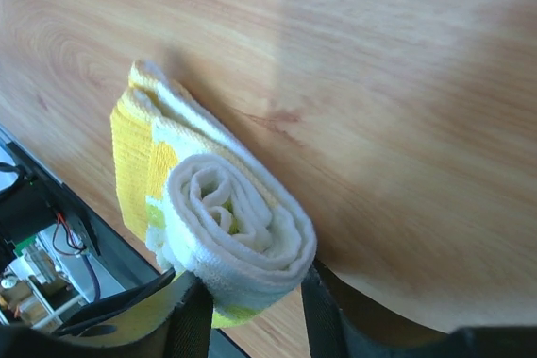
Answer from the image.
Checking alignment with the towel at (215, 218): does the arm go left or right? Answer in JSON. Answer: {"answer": "left"}
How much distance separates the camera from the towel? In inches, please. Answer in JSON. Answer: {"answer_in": 4.7}
